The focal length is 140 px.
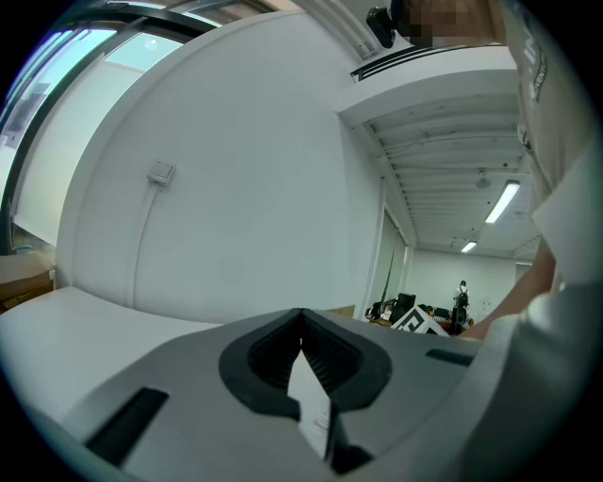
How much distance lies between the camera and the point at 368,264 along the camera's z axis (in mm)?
1494

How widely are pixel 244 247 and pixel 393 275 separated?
11.376 ft

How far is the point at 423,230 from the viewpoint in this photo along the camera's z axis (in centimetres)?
297.3

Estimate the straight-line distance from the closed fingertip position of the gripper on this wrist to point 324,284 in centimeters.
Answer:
92.2

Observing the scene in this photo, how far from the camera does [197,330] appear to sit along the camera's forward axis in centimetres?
36.4

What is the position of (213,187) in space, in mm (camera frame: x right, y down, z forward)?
(-343, -209, 487)

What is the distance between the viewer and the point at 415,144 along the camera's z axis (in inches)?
45.11

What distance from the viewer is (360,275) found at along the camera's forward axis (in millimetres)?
1370

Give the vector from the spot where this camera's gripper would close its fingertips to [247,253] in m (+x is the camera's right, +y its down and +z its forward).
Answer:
(-0.244, 0.003, 0.491)

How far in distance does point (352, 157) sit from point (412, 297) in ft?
9.82

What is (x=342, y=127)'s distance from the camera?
1014mm

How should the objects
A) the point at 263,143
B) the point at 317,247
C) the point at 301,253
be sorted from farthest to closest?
1. the point at 317,247
2. the point at 301,253
3. the point at 263,143

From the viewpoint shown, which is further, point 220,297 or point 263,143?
point 263,143

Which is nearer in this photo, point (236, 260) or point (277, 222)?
point (236, 260)

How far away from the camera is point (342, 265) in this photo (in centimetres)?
111.3

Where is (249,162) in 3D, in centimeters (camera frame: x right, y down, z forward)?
(-23.1, -35.3, 56.9)

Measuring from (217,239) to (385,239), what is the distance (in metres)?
2.59

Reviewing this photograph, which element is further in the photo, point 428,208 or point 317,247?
point 428,208

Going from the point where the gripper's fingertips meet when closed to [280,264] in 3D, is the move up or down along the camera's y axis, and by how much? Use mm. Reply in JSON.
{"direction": "down", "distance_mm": 66}

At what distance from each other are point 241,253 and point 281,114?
0.78m

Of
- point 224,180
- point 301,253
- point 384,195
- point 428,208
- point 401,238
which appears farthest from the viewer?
point 401,238

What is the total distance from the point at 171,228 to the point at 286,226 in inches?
19.97

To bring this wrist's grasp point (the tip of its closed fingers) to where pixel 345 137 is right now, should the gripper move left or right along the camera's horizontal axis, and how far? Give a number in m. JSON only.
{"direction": "right", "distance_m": 0.376}

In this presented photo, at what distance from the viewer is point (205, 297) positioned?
488 mm

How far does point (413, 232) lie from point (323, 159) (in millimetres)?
3591

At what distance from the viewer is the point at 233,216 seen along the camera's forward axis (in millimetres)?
551

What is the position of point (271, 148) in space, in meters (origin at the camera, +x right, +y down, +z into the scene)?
(-0.146, -0.465, 0.630)
